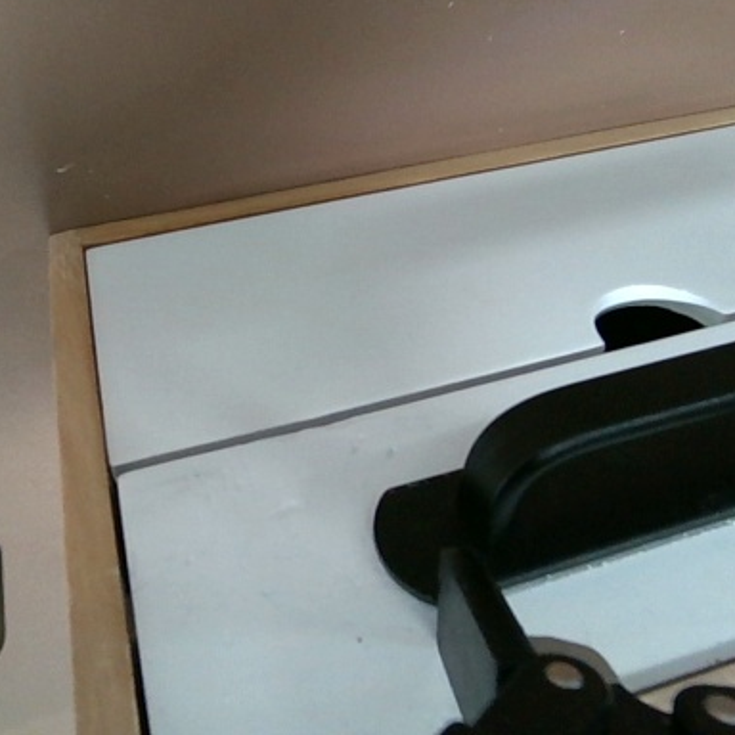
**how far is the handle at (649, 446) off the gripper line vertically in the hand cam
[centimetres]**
2.5 cm up.

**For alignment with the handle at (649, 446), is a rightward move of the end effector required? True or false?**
True.

